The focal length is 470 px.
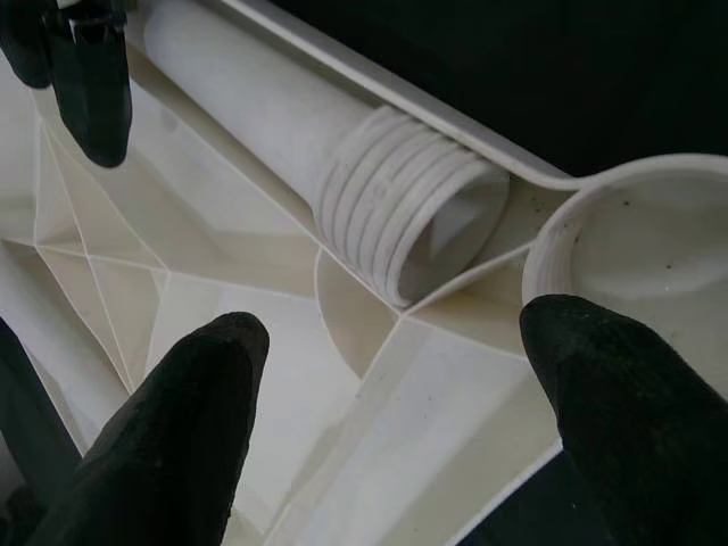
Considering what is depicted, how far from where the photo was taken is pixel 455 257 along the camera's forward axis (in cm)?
13.6

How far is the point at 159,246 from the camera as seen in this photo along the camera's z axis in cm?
25.6

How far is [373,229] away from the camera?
0.126 m

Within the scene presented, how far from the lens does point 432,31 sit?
0.499 ft

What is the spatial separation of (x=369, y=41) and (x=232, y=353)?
134mm

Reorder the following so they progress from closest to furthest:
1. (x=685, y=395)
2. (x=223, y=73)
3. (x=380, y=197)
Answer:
1. (x=685, y=395)
2. (x=380, y=197)
3. (x=223, y=73)

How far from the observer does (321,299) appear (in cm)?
16.9

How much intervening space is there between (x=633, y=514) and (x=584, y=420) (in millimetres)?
15

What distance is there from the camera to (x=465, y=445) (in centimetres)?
15.8

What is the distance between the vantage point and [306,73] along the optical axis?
0.153 m

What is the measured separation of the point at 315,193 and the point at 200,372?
0.082 meters

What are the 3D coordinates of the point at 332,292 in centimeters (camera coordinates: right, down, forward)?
(-1.2, 0.8, 16.7)

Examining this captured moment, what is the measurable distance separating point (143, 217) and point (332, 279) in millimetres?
160

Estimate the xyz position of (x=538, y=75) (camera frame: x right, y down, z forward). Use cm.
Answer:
(5.0, -5.7, 13.4)

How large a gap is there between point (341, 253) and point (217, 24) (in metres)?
0.107

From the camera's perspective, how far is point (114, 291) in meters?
0.288

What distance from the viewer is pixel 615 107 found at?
4.83 inches

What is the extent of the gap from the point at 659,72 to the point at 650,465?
0.100m

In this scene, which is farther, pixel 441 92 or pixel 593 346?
pixel 441 92

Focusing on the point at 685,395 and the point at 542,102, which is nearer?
the point at 685,395

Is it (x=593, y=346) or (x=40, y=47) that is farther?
(x=40, y=47)

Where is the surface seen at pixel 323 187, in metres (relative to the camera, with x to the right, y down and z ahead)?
(-0.013, -0.025, 0.136)

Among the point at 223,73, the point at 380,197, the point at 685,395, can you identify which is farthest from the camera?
the point at 223,73
